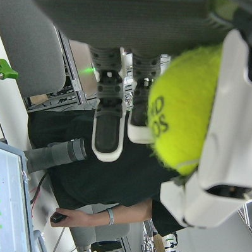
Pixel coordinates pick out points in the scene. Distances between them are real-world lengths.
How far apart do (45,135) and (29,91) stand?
1.049ft

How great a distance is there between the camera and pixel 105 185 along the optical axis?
1017mm

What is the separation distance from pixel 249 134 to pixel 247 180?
0.016 meters

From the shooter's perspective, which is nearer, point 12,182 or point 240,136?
point 240,136

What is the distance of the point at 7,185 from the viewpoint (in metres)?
0.630

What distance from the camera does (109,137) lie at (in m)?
0.194

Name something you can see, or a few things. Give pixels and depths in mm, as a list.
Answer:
- yellow tennis ball [188,113]: 101 mm

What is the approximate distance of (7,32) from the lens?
1.145m

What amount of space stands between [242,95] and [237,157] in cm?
1.9

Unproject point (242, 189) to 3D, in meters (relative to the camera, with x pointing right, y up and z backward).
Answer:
(0.038, -0.021, -0.094)

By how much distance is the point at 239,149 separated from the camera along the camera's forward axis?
8.3 centimetres

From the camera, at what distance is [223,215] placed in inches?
4.09

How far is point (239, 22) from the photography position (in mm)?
72

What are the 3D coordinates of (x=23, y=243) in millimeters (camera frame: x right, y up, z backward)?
(-218, -252, -642)

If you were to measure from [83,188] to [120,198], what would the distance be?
0.132 meters

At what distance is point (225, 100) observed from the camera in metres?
0.080

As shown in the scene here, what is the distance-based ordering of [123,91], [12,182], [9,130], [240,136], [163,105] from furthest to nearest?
[9,130] → [12,182] → [123,91] → [163,105] → [240,136]

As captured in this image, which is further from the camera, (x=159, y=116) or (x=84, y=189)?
(x=84, y=189)
